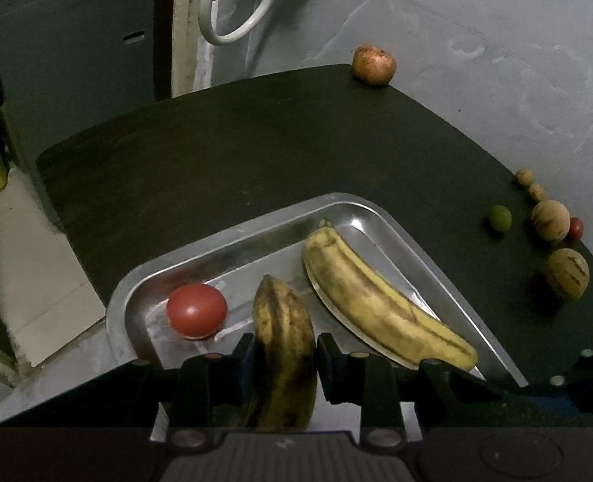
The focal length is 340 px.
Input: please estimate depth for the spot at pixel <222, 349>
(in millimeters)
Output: 170 mm
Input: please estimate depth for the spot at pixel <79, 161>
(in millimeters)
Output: 231 mm
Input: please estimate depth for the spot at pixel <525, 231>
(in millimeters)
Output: 313 mm
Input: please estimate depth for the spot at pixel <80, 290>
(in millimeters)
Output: 888 mm
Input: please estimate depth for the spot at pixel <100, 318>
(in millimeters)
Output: 854 mm
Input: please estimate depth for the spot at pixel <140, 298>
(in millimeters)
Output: 167 mm
